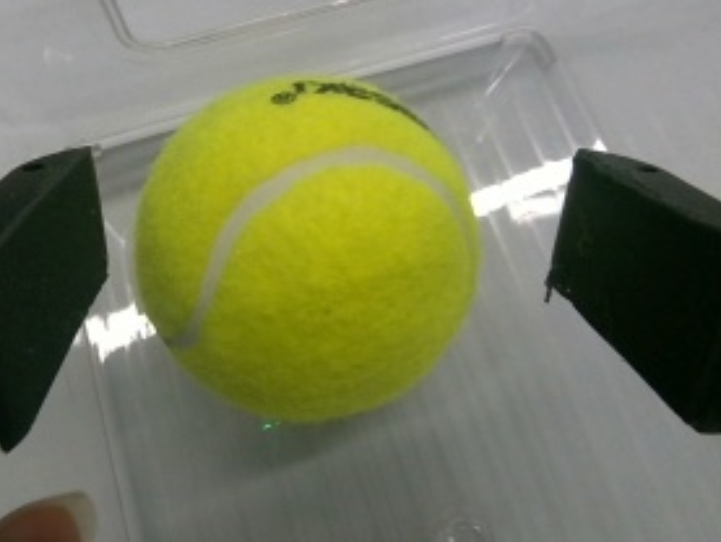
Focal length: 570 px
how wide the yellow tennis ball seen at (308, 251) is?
59 mm

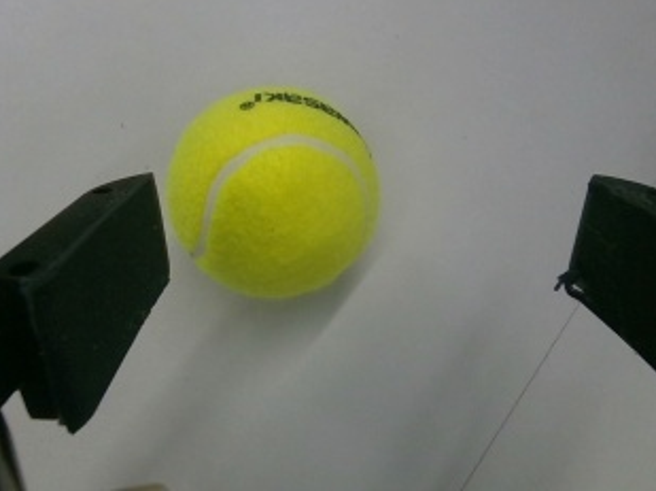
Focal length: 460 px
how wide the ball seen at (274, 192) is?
62 mm

